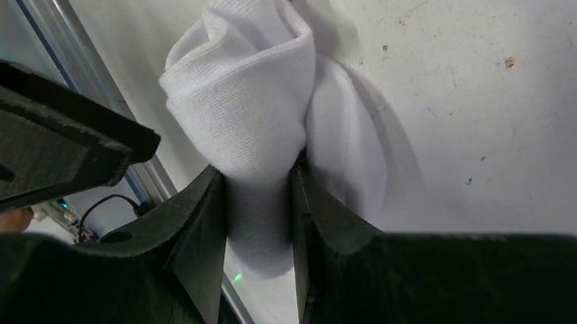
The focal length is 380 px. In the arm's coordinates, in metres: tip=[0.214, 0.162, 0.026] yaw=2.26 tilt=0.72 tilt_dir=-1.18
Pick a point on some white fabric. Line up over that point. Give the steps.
White fabric: at (250, 87)
Going straight down, the gripper lands at: (289, 139)
Offset right in the image ≈ 0.008 m, ignoring height (the point only appears left of the landing spot because of the viewpoint)
Offset up in the image ≈ 0.046 m
Image right, in the arm's axes = (cos(yaw), sin(yaw)) = (cos(2.26), sin(2.26)) = (-0.636, 0.772)
Image up, in the arm's axes = (-sin(yaw), cos(yaw)) = (-0.772, -0.636)
Move = offset right × image right + offset up × image up = 0.008 × (-0.636, 0.772) + 0.046 × (-0.772, -0.636) = (-0.041, -0.023) m
Goal = tip + move = (0.214, 0.162) + (-0.041, -0.023) = (0.173, 0.139) m
Distance to move = √((-0.041)² + (-0.023)²) = 0.047 m
Lined up before moving (within 0.02 m)? 0.047 ≥ 0.02, so no
